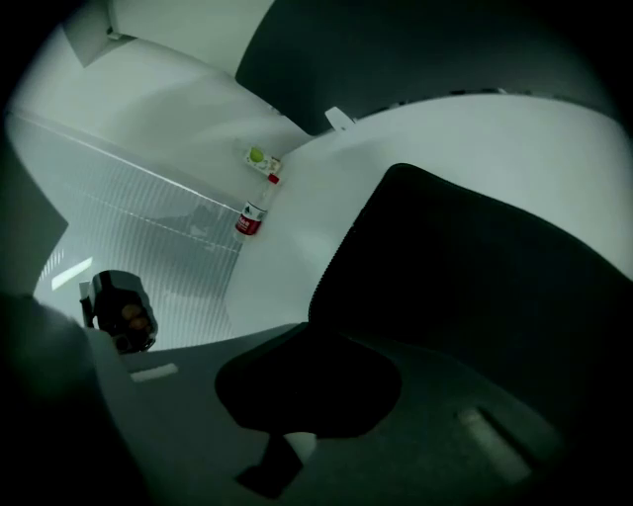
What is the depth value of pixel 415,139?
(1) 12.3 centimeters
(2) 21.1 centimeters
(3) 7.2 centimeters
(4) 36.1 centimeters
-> (1) 12.3 centimeters
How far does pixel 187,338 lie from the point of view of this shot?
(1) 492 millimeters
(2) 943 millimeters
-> (1) 492 millimeters
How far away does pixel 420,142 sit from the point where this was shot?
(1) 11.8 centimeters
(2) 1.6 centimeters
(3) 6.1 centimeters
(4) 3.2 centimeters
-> (1) 11.8 centimeters
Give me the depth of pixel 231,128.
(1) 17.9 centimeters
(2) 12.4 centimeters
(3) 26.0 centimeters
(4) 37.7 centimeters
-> (4) 37.7 centimeters
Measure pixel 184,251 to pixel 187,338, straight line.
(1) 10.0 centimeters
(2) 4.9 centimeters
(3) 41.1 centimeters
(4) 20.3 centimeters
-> (3) 41.1 centimeters
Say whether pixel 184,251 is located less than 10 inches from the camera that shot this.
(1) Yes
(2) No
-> (2) No
